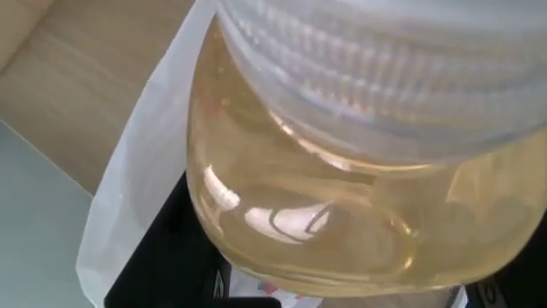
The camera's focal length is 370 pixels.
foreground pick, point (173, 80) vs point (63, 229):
point (173, 80)
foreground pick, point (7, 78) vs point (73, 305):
point (7, 78)
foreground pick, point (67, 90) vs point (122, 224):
point (122, 224)
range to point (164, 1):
50.4 cm
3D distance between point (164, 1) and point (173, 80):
24.6 cm
